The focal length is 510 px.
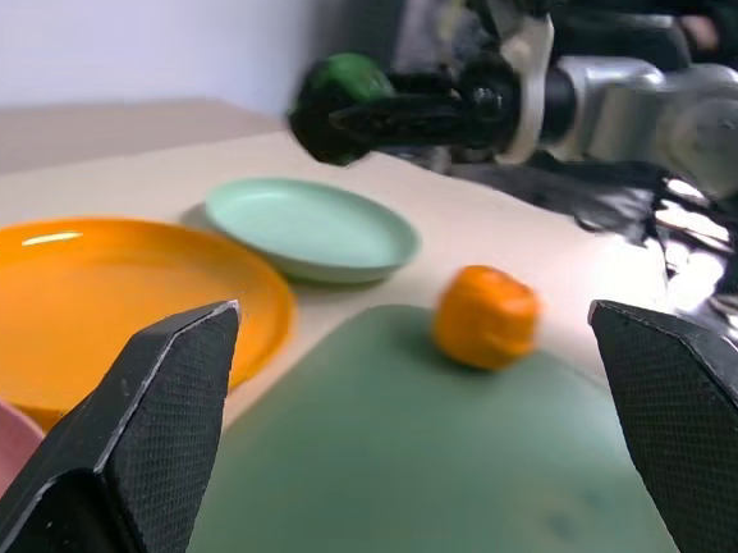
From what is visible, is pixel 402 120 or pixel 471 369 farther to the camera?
pixel 471 369

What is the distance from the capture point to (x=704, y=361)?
0.224 feet

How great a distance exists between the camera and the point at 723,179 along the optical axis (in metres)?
0.29

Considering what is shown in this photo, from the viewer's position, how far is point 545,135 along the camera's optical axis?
0.30 metres

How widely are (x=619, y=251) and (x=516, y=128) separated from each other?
0.53 meters

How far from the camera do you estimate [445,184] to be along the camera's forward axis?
822mm

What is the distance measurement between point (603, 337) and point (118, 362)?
0.08 meters

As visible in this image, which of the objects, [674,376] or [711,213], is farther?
[711,213]

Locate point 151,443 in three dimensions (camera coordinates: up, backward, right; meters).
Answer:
(-0.021, -0.064, -0.028)

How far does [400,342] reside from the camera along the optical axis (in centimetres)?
33.7

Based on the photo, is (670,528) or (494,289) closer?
(670,528)

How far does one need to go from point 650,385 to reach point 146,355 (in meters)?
0.08

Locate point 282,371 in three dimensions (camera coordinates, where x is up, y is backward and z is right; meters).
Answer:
(-0.053, -0.282, -0.048)

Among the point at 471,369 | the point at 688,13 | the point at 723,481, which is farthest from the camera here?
the point at 688,13

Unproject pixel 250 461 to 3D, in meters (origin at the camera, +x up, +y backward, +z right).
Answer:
(-0.081, -0.221, -0.052)

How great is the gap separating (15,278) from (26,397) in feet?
0.37

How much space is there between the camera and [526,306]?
1.016ft

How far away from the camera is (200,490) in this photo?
78mm

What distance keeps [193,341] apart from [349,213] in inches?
17.67

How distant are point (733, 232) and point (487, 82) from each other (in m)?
0.19

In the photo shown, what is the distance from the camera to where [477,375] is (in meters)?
0.32

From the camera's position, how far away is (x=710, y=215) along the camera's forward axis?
0.33 metres

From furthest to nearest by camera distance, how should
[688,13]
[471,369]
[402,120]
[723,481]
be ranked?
[688,13] > [471,369] > [402,120] > [723,481]
